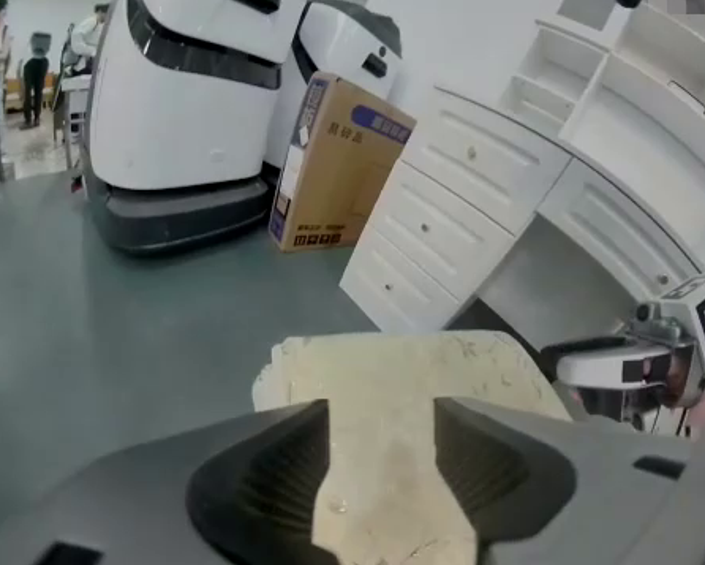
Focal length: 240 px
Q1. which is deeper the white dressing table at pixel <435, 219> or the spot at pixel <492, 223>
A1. the white dressing table at pixel <435, 219>

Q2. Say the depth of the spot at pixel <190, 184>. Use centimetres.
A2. about 66.1 cm

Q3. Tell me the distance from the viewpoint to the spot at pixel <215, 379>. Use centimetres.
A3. about 54.5 cm

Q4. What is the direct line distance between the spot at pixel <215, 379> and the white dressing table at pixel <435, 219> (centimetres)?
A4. about 69.8 cm

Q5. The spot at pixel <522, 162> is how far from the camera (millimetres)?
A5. about 413 mm

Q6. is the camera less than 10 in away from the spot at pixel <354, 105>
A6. no

